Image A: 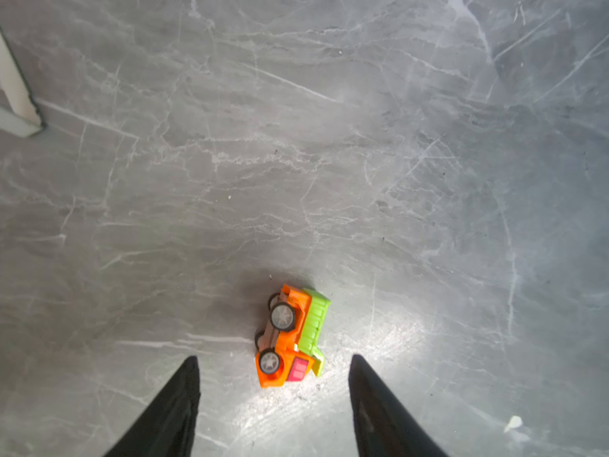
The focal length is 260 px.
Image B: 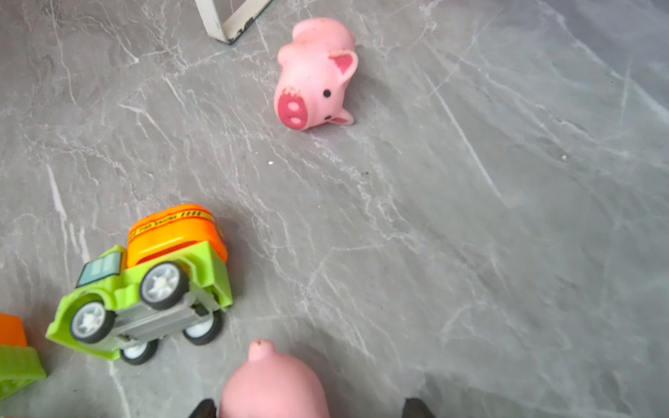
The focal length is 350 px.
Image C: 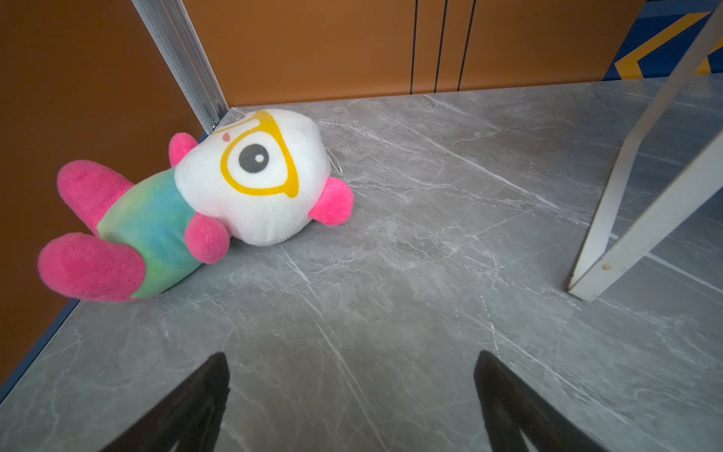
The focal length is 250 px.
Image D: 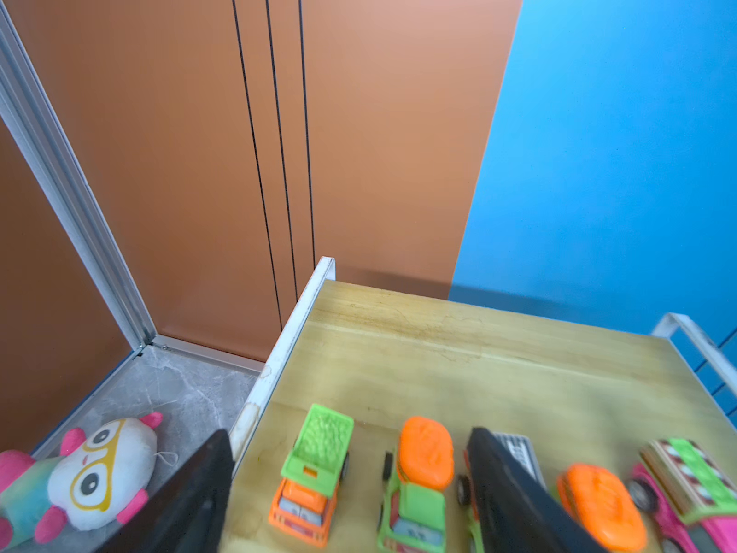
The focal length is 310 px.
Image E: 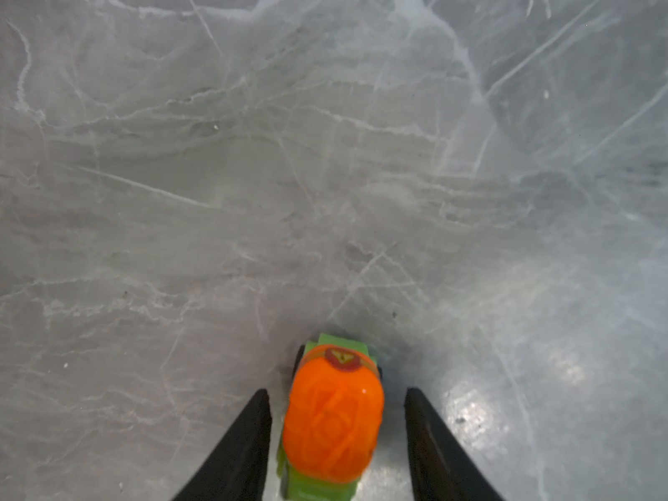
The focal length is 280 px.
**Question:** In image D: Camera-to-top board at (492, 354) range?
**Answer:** About 9.6 inches

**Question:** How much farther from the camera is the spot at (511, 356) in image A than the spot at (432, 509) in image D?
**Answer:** 1.9 inches

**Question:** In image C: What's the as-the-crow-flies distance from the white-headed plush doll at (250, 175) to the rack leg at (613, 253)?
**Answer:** About 8.4 inches

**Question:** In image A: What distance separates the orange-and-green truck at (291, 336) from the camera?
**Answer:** About 5.2 inches

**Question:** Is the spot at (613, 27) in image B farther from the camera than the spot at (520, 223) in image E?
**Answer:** Yes

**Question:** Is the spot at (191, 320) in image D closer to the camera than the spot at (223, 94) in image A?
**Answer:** No

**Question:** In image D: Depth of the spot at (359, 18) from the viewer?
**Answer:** About 11.5 inches

